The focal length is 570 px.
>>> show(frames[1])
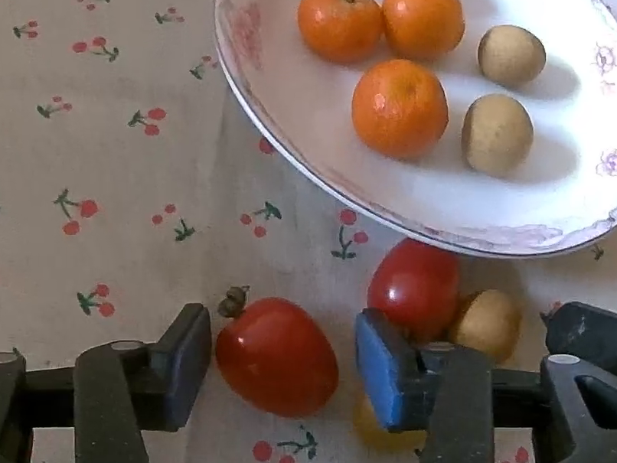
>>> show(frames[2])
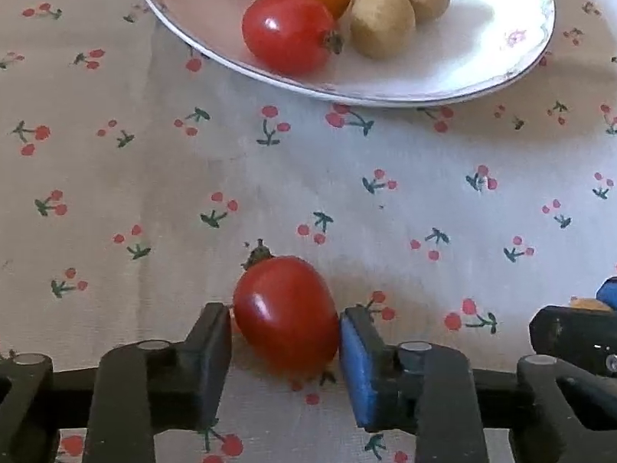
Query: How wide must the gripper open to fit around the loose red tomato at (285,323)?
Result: 2.6 centimetres
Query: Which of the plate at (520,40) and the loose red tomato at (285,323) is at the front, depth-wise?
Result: the loose red tomato
